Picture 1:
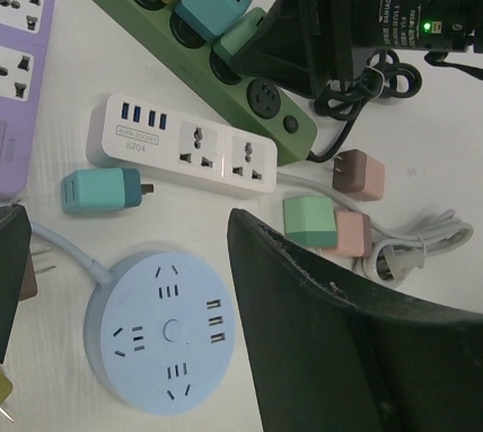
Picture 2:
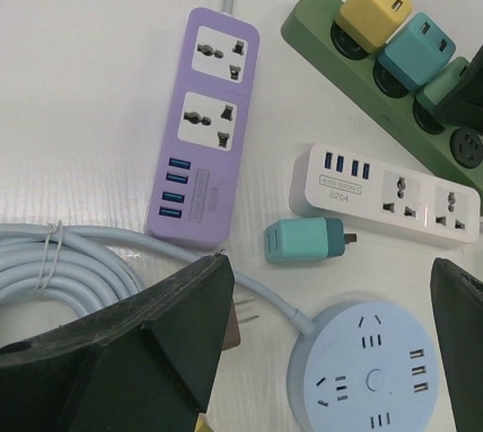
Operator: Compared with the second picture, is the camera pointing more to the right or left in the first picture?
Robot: right
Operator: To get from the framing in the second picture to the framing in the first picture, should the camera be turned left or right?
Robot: right
